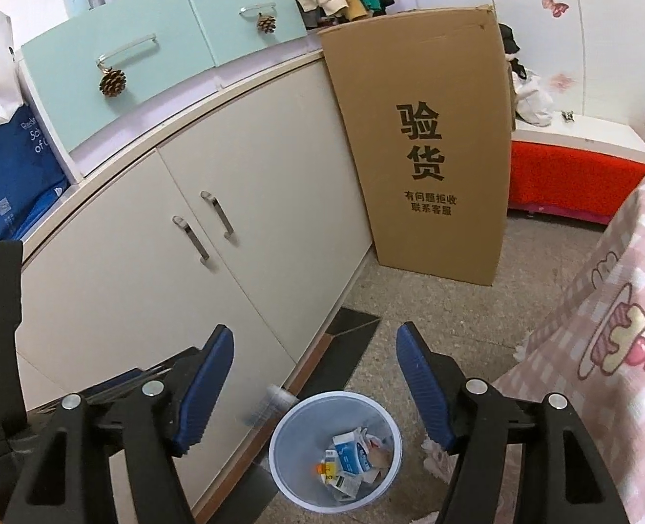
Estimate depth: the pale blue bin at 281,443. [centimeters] 52 cm
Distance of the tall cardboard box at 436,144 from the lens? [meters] 0.67 m
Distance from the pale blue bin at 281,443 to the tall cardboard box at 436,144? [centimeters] 76 cm
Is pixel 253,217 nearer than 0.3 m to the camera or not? no
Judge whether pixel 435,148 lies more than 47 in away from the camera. no
